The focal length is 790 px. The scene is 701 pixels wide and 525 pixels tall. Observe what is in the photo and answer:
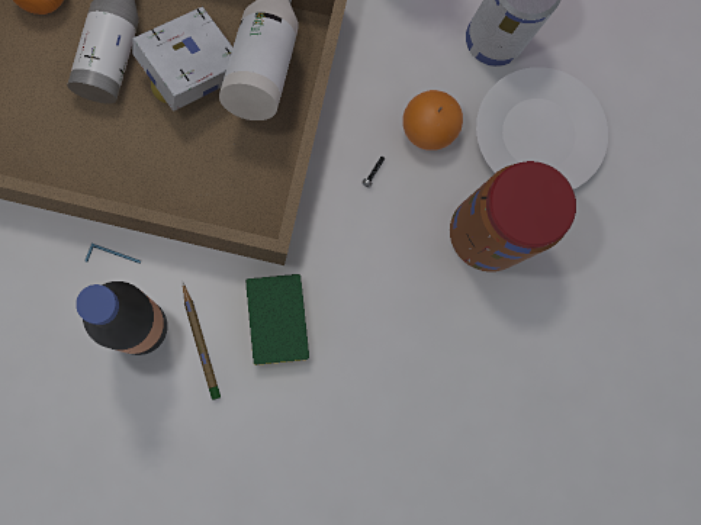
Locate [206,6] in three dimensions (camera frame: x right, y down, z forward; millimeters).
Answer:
(-161, -287, 879)

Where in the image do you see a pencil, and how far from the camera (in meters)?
(201, 345), 0.814 meters

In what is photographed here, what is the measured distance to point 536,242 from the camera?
2.402ft

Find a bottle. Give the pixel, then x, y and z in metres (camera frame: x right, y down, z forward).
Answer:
[122, 318], at (-0.186, 0.046, 0.635)

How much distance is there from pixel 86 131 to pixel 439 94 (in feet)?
1.244

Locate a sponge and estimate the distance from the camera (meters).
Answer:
[277, 319], 0.809 meters

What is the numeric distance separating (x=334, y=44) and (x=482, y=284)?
0.298m

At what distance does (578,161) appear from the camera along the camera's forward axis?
89.3 cm

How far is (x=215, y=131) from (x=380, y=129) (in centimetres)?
18.2

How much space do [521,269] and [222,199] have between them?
33.1cm

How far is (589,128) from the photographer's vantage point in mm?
900

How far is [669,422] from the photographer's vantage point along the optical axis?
2.853 ft

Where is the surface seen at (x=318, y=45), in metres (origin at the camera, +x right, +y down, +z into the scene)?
(-0.036, -0.242, 0.887)

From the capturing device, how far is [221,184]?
849 mm

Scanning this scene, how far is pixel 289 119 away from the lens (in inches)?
34.23

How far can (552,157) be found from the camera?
0.897 metres

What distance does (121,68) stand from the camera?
32.30 inches

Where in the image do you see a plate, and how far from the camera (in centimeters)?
(543, 123), 90.2 centimeters
